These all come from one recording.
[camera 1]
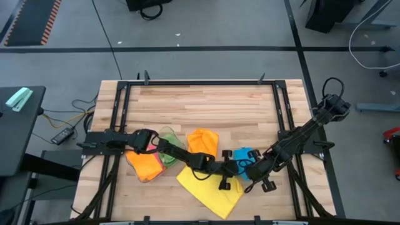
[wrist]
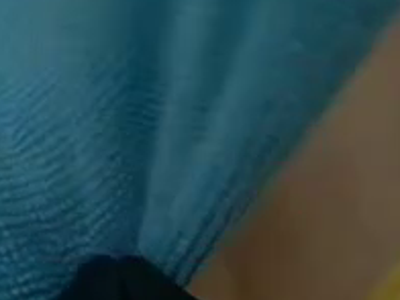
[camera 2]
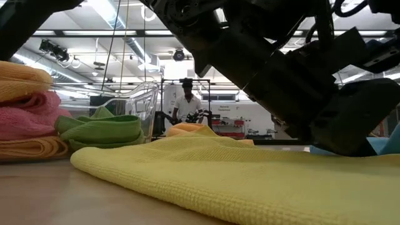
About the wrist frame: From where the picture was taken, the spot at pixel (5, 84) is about 11.8 cm away.
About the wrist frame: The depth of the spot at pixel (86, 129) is 11.1 cm.
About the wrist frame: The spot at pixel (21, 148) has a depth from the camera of 11.4 cm.
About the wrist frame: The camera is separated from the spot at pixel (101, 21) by 11.3 cm.
